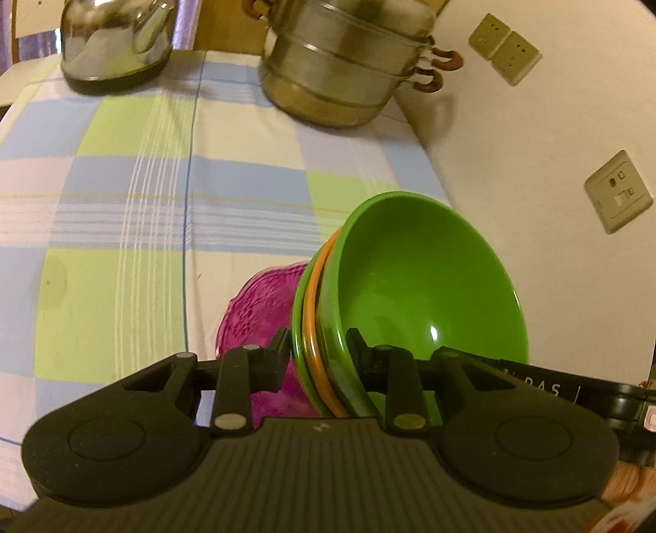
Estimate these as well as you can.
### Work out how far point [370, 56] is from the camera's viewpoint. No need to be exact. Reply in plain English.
I'd say 375 mm.

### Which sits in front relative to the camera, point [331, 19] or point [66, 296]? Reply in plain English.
Point [66, 296] sits closer.

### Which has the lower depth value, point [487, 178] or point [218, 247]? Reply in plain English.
Looks like point [218, 247].

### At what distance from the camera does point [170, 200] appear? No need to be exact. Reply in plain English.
341 mm.

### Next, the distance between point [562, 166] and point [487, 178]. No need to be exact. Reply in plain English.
It comes to 154 mm.

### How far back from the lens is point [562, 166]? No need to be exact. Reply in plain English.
Close to 333 mm.

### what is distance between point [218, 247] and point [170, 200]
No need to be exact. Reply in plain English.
Around 90 mm, point to point.

